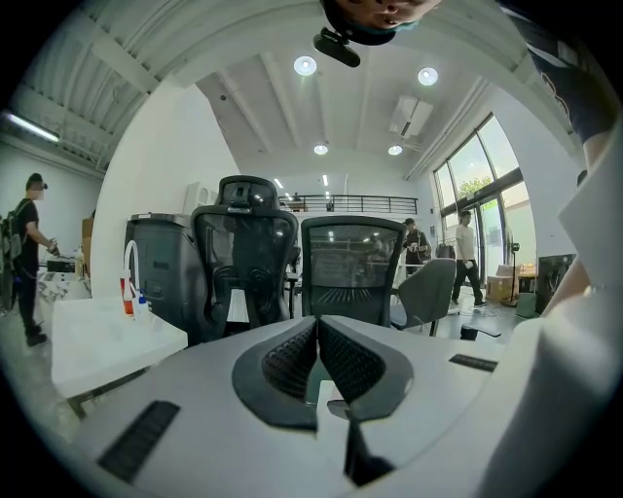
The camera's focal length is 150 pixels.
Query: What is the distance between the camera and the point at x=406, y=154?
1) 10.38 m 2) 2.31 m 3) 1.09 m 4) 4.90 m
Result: 4
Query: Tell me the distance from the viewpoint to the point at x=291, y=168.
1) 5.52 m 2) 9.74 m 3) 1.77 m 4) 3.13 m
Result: 1
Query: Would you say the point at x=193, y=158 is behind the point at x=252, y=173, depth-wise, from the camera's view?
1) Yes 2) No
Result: 2
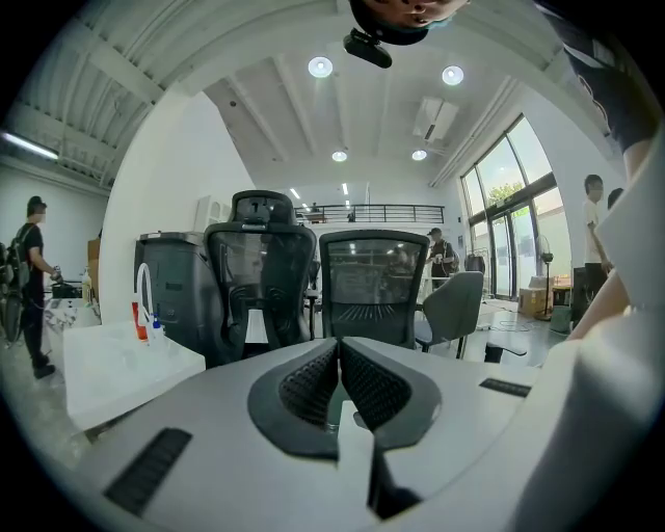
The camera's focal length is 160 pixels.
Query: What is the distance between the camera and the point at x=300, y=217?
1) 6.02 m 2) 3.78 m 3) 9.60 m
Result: 1
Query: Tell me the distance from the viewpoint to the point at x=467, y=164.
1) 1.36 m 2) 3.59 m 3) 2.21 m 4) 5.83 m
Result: 2
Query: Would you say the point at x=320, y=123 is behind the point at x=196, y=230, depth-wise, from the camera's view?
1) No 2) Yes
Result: 2
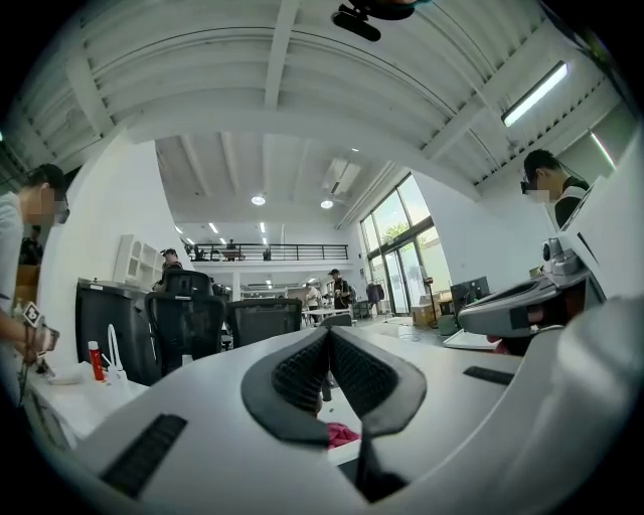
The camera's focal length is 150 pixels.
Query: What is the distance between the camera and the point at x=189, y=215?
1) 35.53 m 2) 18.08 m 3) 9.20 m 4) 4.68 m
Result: 4
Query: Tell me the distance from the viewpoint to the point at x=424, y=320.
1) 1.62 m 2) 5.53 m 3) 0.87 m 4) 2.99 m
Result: 4
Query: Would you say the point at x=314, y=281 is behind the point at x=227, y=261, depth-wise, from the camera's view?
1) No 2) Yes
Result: 2
